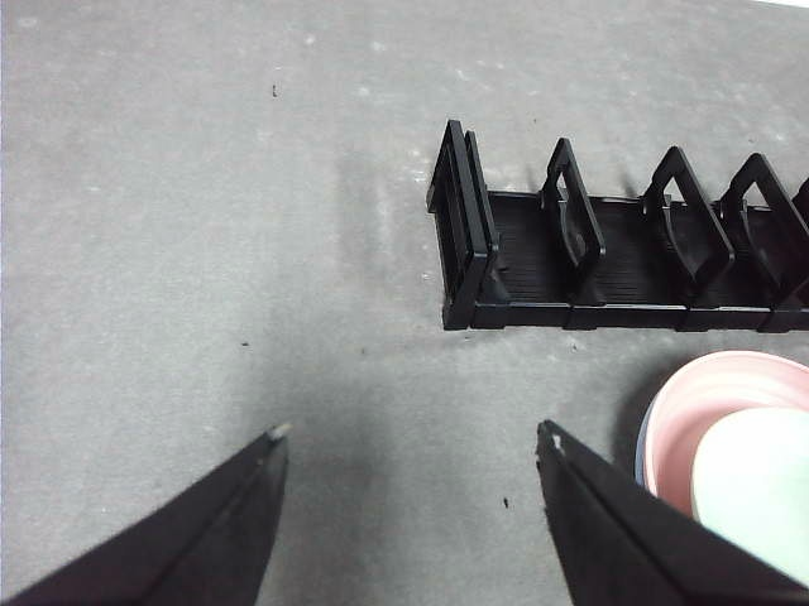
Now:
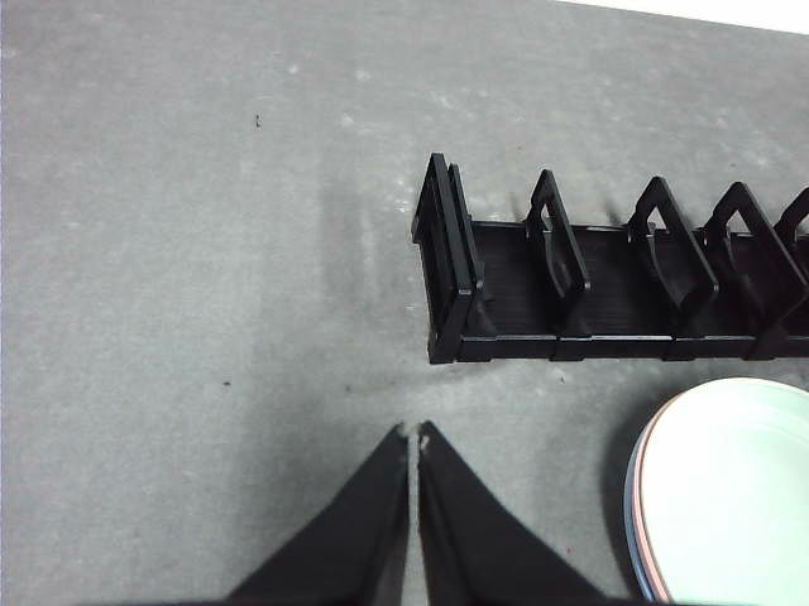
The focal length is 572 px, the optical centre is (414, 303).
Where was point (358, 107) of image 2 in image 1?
[374, 79]
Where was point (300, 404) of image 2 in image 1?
[316, 366]
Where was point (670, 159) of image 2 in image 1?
[688, 134]
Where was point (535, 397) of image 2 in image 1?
[548, 363]
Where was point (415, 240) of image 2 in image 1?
[430, 210]
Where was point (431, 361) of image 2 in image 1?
[445, 327]
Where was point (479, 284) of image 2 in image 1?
[495, 248]
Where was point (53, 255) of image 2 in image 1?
[75, 218]
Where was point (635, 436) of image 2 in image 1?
[646, 403]
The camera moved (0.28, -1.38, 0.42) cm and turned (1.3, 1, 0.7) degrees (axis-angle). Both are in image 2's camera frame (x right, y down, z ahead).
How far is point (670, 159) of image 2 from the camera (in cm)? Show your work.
In image 1: (688, 134)
Lens distortion: small
Without the rotation = (688, 134) rotated by (-1.3, -1, -0.7) degrees = (672, 146)
Disparity in y = 146 − 159 = -13 px
Pixels from centre = 146 − 303 = -157 px
Depth = (focal length × move down − pixels from centre × move ahead) ÷ disparity = (572 × (-1.38) − (-157) × 0.42) ÷ (-13) = (-789.36 − (-65.94)) ÷ (-13) = -723.42 ÷ (-13) = 55.6 cm
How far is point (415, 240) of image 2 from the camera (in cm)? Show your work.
In image 1: (430, 210)
Lens distortion: small
Without the rotation = (430, 210) rotated by (-1.3, -1, -0.7) degrees = (419, 223)
Disparity in y = 223 − 240 = -17 px
Pixels from centre = 223 − 303 = -80 px
Depth = (focal length × move down − pixels from centre × move ahead) ÷ disparity = (572 × (-1.38) − (-80) × 0.42) ÷ (-17) = (-789.36 − (-33.6)) ÷ (-17) = -755.76 ÷ (-17) = 44.5 cm
